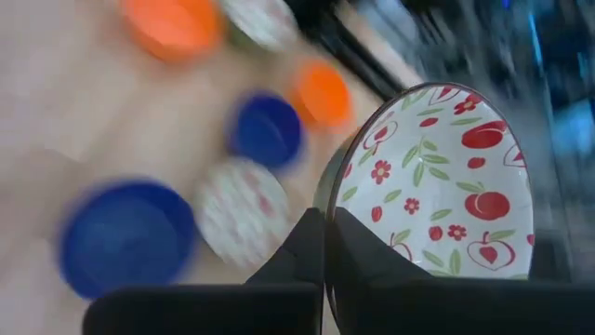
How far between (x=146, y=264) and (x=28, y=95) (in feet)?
0.680

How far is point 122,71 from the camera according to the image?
360 mm

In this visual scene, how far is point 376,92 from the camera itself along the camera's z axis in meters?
0.664

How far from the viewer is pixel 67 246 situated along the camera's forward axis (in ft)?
0.942

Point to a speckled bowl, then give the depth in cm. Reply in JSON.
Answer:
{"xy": [437, 186], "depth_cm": 16.6}

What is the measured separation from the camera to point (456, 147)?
16.0 centimetres

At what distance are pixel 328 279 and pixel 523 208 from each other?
12.7 cm

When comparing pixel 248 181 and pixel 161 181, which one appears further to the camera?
pixel 248 181

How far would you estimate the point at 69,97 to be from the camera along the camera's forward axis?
320mm

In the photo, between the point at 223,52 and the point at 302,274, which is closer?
the point at 302,274

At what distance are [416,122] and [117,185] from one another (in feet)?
0.984

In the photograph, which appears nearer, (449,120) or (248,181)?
(449,120)

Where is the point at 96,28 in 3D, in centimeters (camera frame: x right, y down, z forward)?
(-23.6, -16.8, 35.5)

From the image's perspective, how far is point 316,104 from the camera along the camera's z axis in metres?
0.497

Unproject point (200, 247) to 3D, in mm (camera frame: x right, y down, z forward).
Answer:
(-114, 92, 362)

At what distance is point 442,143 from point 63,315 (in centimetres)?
34.4

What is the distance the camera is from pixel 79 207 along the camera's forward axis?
29.6 cm

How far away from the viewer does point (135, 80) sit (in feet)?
1.203
